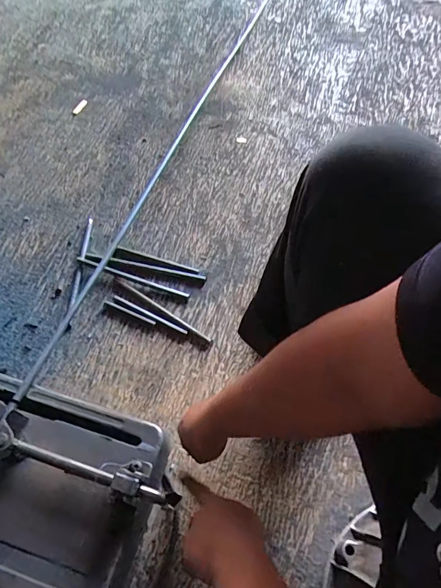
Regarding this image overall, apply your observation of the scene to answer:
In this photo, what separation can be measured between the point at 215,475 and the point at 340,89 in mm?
1117

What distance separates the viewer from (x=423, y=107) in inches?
45.14

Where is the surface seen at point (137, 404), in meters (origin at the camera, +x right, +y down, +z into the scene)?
(-0.143, 0.191, 0.690)

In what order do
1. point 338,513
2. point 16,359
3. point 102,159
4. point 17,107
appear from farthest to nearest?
point 17,107
point 102,159
point 16,359
point 338,513

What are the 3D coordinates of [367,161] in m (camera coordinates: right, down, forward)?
(0.123, -0.111, 0.334)

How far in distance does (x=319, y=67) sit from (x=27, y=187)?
0.921 metres

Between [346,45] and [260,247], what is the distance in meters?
0.880

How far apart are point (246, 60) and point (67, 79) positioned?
1.818ft

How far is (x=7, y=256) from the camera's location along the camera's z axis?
33.20 inches

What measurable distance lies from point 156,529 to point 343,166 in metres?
0.568

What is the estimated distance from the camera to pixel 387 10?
1.434 metres

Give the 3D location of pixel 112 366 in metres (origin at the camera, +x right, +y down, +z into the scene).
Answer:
(-0.195, 0.132, 0.725)

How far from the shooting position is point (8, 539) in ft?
1.740

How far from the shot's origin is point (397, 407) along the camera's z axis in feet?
0.901

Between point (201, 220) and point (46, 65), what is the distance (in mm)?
765

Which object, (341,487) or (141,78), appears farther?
(141,78)

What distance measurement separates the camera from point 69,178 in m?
0.962

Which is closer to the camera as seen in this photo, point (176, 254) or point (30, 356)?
point (30, 356)

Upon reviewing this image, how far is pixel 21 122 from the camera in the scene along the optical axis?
106.5 cm

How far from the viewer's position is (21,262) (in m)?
0.837

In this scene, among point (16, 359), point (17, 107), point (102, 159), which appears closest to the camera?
point (16, 359)

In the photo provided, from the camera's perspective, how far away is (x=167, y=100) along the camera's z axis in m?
1.115

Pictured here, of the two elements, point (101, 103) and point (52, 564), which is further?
point (101, 103)
